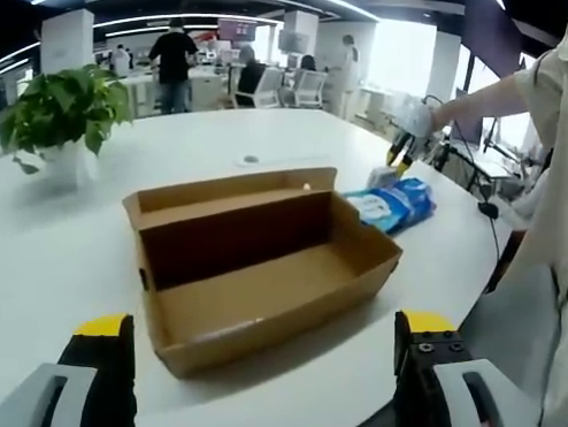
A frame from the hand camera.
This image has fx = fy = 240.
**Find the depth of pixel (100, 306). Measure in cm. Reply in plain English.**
That's 23.5 centimeters.

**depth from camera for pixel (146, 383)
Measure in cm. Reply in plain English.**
The camera is 17.9 centimeters from pixel (146, 383).

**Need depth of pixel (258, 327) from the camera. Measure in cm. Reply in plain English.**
That's 19.3 centimeters.

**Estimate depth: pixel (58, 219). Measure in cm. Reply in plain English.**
Around 33.4 centimeters.

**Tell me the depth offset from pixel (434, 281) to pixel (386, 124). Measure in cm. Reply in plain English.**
About 397.2 centimeters.

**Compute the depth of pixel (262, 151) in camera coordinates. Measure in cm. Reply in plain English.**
Roughly 69.4 centimeters from the viewpoint.

